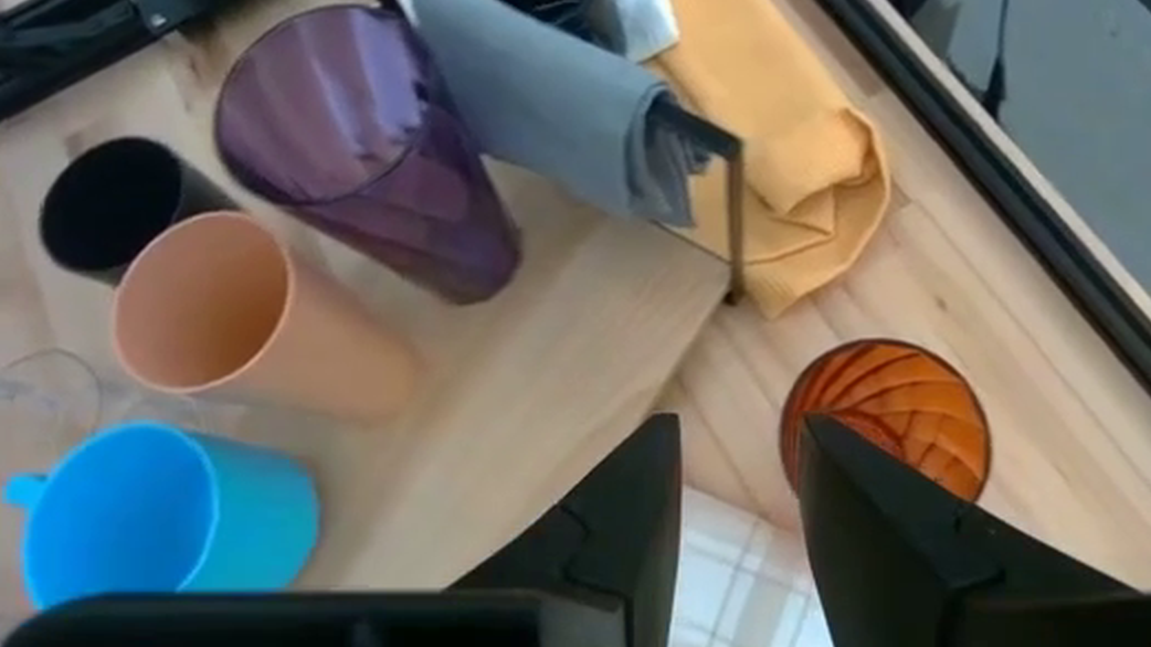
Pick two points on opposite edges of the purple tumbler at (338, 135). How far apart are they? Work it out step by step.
Physical span ≈ 12.6 cm
Endpoints: (281, 23), (414, 282)
Apparent span = √((414 - 281)² + (282 - 23)²) = 291 px
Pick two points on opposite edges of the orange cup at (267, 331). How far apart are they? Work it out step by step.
Physical span ≈ 6.6 cm
Endpoints: (258, 396), (280, 243)
Apparent span = √((280 - 258)² + (396 - 243)²) = 155 px
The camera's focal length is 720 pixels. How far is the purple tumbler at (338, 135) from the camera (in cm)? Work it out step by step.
Depth = focal length · physical span / apparent span = 720 · 12.6 / 291 = 31.2 cm
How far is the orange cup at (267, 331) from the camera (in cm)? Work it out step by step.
Depth = focal length · physical span / apparent span = 720 · 6.6 / 155 = 30.7 cm
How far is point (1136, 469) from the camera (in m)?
0.40
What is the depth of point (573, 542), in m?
0.07
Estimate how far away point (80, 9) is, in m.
0.56
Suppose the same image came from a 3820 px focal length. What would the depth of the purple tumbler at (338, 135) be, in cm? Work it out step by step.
Depth = focal length · physical span / apparent span = 3820 · 12.6 / 291 = 165.4 cm
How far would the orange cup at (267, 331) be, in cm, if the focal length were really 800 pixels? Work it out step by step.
Depth = focal length · physical span / apparent span = 800 · 6.6 / 155 = 34.1 cm
